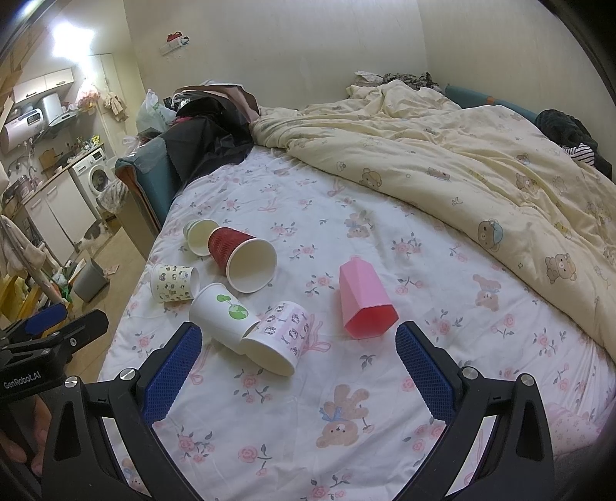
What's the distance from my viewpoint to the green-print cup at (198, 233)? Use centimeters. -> Maybe 42.1 centimeters.
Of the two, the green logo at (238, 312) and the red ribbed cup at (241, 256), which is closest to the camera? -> I'd say the green logo.
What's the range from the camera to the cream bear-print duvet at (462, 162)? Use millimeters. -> Depth: 436 millimeters.
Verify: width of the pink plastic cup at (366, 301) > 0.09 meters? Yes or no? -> No
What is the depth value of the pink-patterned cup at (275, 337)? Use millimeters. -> 234 millimeters, roughly.
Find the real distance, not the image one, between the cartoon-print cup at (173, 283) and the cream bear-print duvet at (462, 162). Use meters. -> About 0.654 meters apart.
